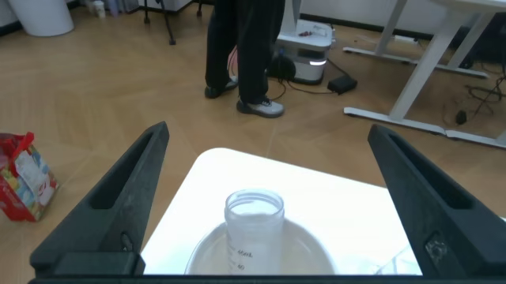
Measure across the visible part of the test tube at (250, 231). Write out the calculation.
Real size ~ 3.1 cm
Edge pixels: (227, 231), (281, 231)
Size in pixels = 281 - 227 = 54 px
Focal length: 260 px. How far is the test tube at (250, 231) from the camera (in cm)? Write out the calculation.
Distance = focal length * real size / size in pixels = 260 * 3.1 / 54 = 14.9 cm
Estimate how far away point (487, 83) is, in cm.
201.1
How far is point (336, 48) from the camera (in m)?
2.267
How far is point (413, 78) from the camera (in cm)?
132.0
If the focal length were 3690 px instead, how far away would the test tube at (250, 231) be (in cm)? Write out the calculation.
Distance = focal length * real size / size in pixels = 3690 * 3.1 / 54 = 211.8 cm
